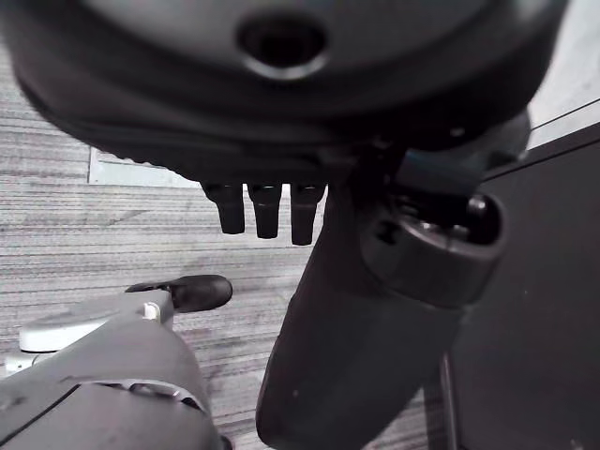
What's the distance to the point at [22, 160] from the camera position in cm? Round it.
51cm

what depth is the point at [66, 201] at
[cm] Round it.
52cm

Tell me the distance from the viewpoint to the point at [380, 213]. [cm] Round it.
6cm

